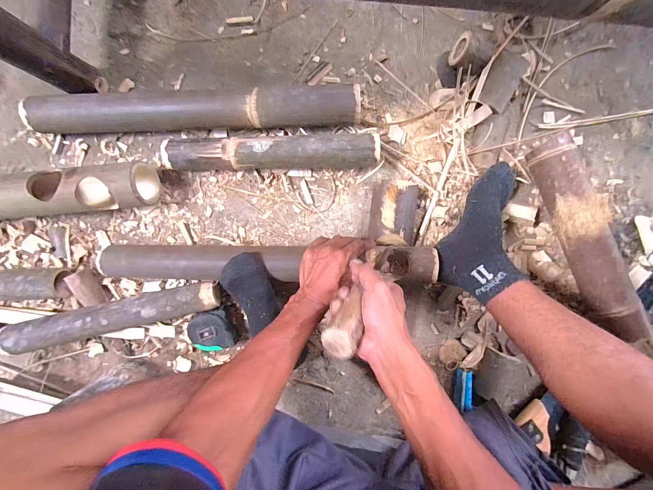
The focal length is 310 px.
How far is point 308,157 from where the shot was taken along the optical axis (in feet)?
1.690

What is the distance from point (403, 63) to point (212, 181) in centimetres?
41.3

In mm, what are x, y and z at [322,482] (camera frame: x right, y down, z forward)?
(-4, 285, 366)

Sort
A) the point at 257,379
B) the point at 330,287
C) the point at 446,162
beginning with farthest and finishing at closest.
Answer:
the point at 446,162, the point at 330,287, the point at 257,379

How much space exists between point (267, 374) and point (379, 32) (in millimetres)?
598

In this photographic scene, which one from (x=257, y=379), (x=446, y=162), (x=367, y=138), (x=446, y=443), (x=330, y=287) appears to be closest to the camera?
(x=446, y=443)

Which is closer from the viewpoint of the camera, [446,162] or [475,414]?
[475,414]

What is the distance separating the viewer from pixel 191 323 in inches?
21.80

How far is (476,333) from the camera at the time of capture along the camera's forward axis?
574 mm

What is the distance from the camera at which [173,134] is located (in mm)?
574

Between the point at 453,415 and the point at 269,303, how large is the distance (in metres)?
0.305

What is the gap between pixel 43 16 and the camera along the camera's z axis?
0.448m

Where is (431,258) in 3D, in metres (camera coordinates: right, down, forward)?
(0.164, 0.021, 0.479)

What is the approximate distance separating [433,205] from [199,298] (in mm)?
451

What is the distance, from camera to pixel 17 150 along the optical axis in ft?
1.920

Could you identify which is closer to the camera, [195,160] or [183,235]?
[195,160]

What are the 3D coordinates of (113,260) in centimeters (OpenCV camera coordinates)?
(-37.2, 2.7, 53.3)

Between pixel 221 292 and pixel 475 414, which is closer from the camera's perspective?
pixel 475 414

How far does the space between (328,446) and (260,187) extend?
433 mm

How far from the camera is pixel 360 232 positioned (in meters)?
0.575

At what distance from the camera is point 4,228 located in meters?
0.582

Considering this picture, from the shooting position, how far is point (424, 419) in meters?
0.311

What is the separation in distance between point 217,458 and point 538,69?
2.477 feet
